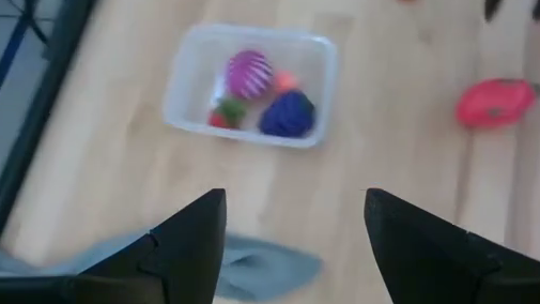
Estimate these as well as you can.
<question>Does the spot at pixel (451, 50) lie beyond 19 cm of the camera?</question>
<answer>yes</answer>
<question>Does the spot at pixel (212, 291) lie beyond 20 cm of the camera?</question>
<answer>no</answer>
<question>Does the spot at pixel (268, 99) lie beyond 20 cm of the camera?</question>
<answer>yes</answer>
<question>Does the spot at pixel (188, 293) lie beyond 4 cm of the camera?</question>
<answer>yes</answer>
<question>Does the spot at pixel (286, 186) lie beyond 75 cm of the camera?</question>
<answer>no</answer>
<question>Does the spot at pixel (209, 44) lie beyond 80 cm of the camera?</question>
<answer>no</answer>
